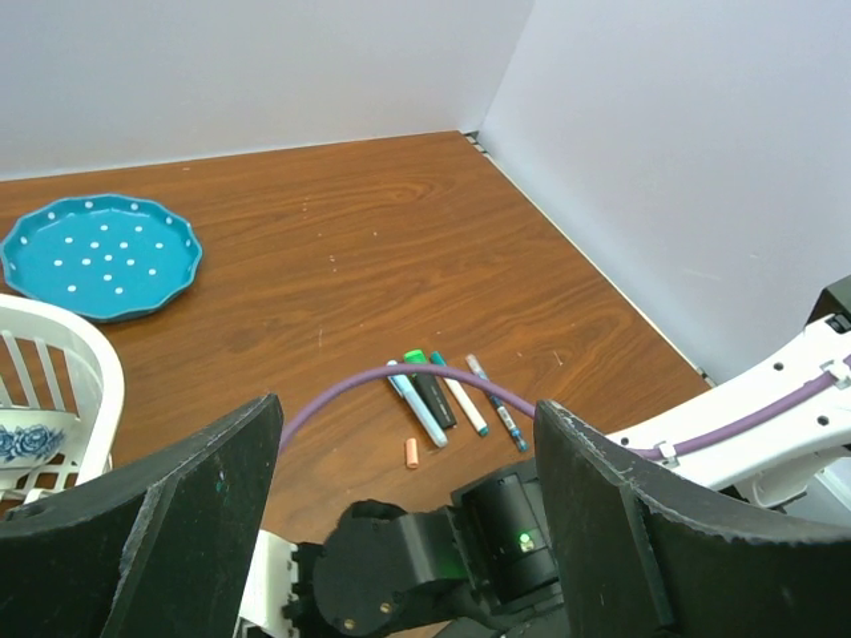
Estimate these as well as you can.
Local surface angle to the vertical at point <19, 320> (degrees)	7 degrees
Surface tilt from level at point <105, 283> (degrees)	1 degree
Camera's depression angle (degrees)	47 degrees
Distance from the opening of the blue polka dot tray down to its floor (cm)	1.5 cm
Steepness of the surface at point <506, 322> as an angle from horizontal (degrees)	0 degrees
